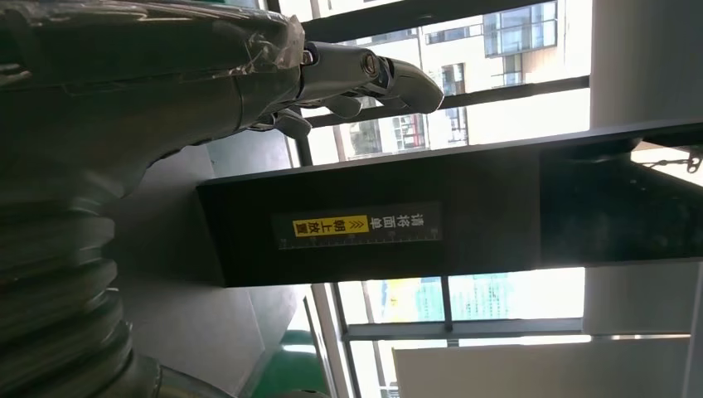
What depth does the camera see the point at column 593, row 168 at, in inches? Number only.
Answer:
13.9
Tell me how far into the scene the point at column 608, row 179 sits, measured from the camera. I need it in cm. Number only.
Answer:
35.5
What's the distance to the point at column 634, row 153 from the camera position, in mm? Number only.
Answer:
347
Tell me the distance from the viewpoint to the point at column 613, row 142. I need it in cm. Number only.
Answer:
34.7
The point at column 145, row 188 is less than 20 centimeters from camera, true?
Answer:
No.
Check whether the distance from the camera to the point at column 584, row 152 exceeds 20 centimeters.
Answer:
Yes.
